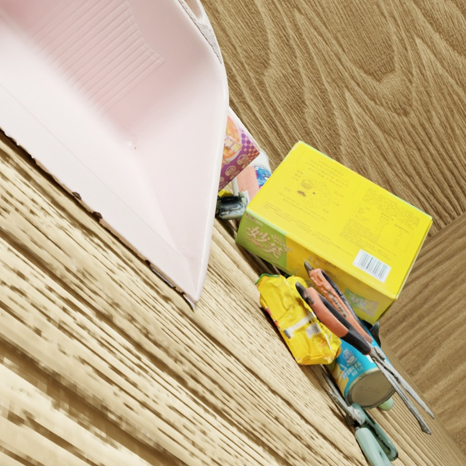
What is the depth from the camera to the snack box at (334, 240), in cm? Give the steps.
Opposite edges: (261, 186), (408, 274)
Real size across the line of sight ≈ 21.9 cm
Apparent size = √((408 − 261)² + (274 − 186)²) = 171 px
Focal length ≈ 590 px
Distance from the camera = focal length × real size ÷ apparent size = 590 × 21.9 ÷ 171 = 75.6 cm
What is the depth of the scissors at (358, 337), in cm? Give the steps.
Opposite edges: (309, 276), (431, 432)
Real size across the line of sight ≈ 21.1 cm
Apparent size = √((431 − 309)² + (432 − 276)²) = 198 px
Distance from the camera = focal length × real size ÷ apparent size = 590 × 21.1 ÷ 198 = 62.9 cm
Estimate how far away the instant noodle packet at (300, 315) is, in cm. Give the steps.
Opposite edges: (271, 274), (325, 364)
Real size across the line of sight ≈ 11.3 cm
Apparent size = √((325 − 271)² + (364 − 274)²) = 105 px
Distance from the camera = focal length × real size ÷ apparent size = 590 × 11.3 ÷ 105 = 63.5 cm
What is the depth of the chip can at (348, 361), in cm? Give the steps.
Opposite edges: (286, 278), (386, 410)
Real size across the line of sight ≈ 21.1 cm
Apparent size = √((386 − 286)² + (410 − 278)²) = 166 px
Distance from the camera = focal length × real size ÷ apparent size = 590 × 21.1 ÷ 166 = 75.0 cm
